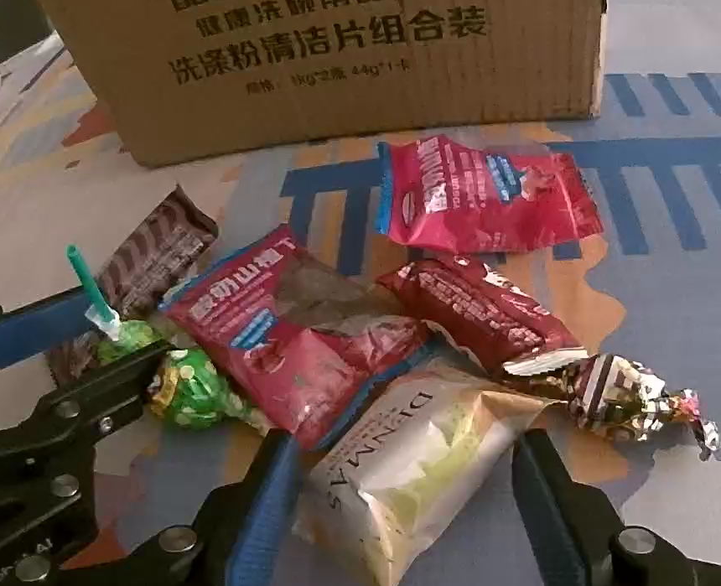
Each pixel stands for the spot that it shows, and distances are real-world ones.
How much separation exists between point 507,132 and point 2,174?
38.2cm

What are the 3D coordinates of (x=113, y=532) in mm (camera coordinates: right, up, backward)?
(-83, -78, -144)

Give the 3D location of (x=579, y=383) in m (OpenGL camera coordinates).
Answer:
(0.055, -0.023, -0.120)

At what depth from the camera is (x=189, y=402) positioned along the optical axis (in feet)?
0.47

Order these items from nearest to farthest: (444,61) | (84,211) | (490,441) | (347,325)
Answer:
(490,441) → (347,325) → (444,61) → (84,211)

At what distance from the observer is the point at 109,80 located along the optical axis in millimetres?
208

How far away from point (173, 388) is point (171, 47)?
143 mm

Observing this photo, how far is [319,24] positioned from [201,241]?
0.10m

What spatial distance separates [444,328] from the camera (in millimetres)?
141

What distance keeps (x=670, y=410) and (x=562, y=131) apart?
0.437ft

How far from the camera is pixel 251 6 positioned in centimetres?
17.4

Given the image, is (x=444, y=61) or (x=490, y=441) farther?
(x=444, y=61)

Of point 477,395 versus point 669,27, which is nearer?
point 477,395

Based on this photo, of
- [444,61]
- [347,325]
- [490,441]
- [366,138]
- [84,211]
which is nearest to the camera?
[490,441]

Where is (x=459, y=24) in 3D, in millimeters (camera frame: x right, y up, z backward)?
(35, 100, -171)

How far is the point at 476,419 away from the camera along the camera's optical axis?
0.11 meters

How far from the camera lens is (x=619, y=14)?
0.838ft

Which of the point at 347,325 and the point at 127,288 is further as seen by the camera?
the point at 127,288

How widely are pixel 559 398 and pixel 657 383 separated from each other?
0.03 meters

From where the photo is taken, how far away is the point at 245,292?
164 mm

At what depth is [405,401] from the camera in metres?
0.12

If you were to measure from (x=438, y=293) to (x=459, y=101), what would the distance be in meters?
0.10

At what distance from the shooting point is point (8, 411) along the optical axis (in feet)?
0.62
